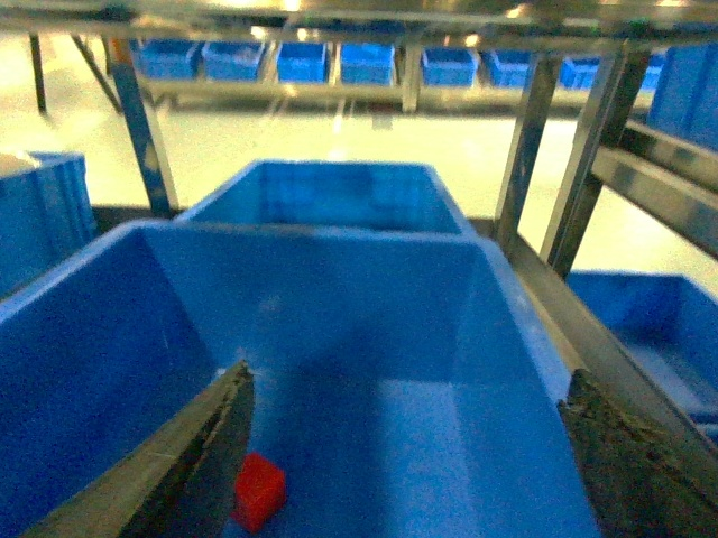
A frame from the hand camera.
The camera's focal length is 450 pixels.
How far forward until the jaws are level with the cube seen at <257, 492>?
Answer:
12.4 cm
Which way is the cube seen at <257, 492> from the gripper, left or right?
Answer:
Left
